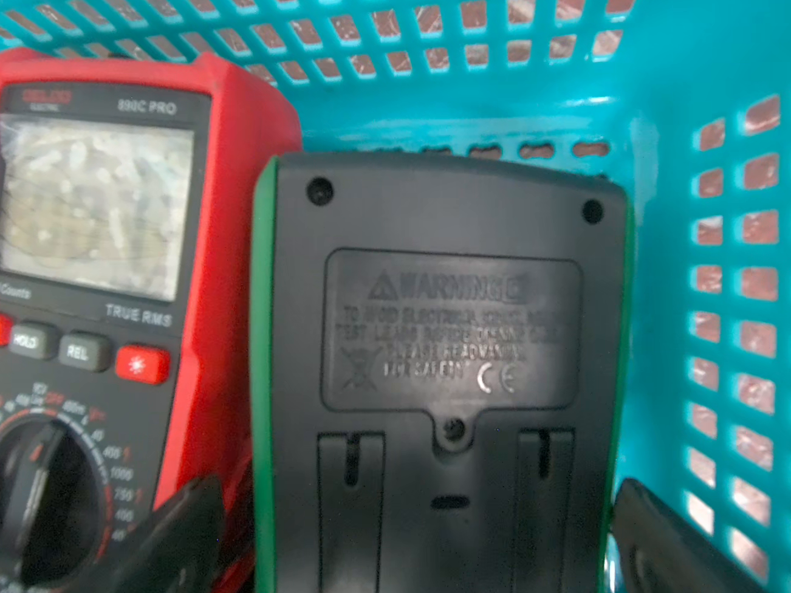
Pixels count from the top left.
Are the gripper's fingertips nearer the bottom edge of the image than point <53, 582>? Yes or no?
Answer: No.
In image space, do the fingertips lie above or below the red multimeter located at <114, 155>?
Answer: Below.
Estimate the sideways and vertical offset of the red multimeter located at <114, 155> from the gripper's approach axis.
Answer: 0.072 meters to the left, 0.066 meters up.
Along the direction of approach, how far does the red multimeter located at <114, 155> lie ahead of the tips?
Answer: Roughly 0.035 meters.
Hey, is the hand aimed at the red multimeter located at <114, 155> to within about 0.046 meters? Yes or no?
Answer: No.
